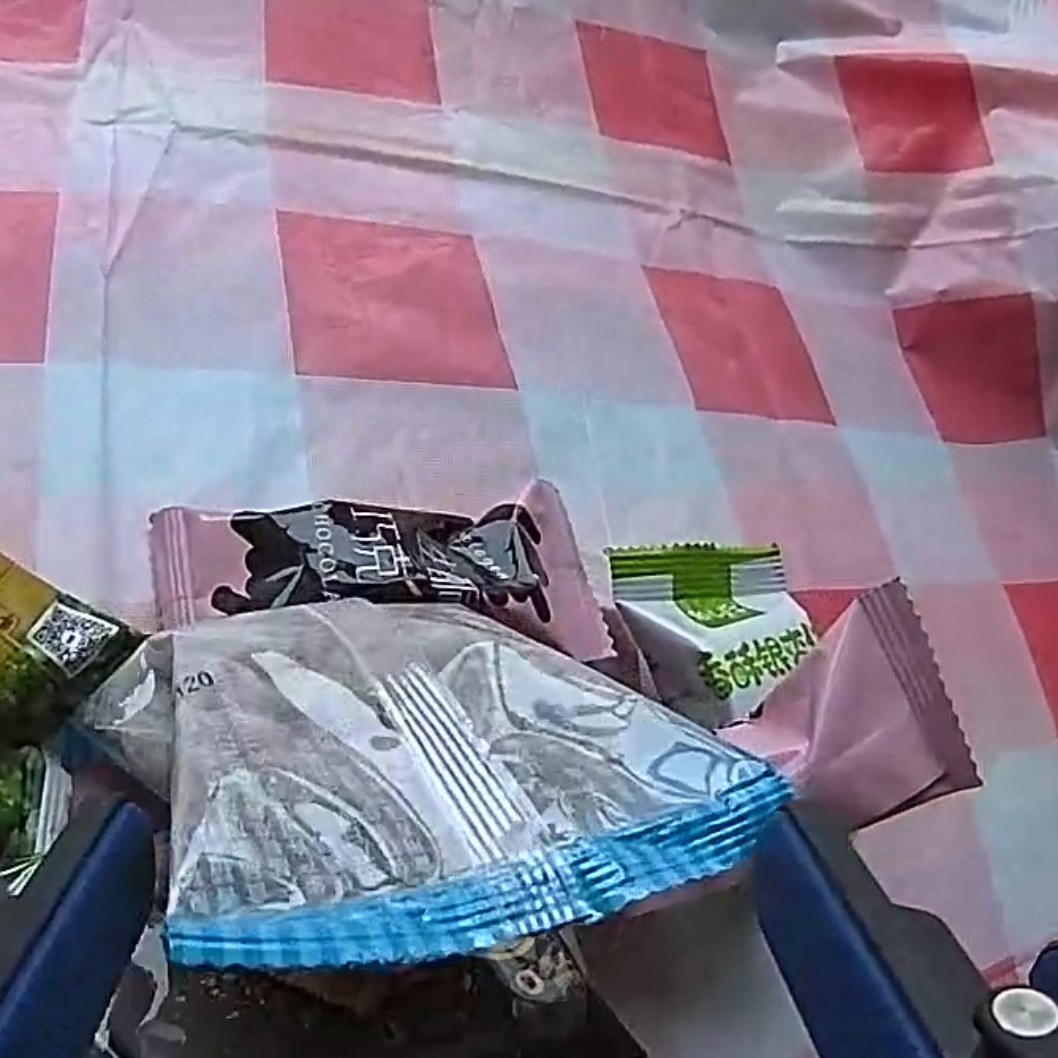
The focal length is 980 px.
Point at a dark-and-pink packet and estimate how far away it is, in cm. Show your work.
Location: (506, 560)
Edges: (149, 537), (586, 573)
Size in the image = √((586 - 149)² + (573 - 537)²) = 438 px
True size ≈ 8.4 cm
Distance = focal length × true size / size in the image = 980 × 8.4 / 438 = 18.8 cm
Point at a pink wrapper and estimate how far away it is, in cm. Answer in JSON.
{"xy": [198, 552], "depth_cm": 17.2}
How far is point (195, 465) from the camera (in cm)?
19.5
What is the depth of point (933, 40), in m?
0.32
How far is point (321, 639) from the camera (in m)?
0.14
